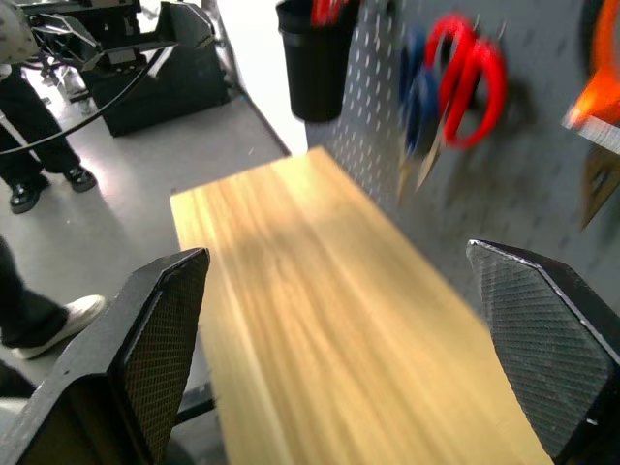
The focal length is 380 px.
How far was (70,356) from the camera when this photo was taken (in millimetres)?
60

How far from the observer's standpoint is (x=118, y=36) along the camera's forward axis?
0.290 meters

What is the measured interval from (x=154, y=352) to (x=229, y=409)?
35.1 centimetres

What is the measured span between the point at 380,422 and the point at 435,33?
0.321 m

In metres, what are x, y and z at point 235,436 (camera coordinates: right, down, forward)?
(-0.064, 0.194, 0.359)

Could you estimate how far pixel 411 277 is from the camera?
0.455 meters

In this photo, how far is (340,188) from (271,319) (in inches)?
10.10

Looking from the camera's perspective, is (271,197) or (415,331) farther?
(271,197)

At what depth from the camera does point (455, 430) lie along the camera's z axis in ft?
1.066

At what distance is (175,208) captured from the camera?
2.098 feet

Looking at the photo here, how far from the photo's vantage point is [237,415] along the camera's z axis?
1.223ft

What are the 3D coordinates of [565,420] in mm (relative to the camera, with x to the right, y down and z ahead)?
(47, 34, 67)

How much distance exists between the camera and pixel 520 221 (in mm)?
297

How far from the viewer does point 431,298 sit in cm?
42.8

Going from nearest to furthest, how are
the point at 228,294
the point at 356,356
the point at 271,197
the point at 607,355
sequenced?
the point at 607,355 < the point at 356,356 < the point at 228,294 < the point at 271,197

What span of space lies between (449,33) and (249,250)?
1.203 ft

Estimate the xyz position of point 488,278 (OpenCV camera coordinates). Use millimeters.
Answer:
(46, 12, 94)

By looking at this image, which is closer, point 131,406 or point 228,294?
point 131,406

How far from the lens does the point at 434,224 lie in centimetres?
44.0

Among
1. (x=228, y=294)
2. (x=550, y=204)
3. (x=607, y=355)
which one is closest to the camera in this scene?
(x=607, y=355)

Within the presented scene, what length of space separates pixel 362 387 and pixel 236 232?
29.6 centimetres

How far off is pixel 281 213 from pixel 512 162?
1.195ft
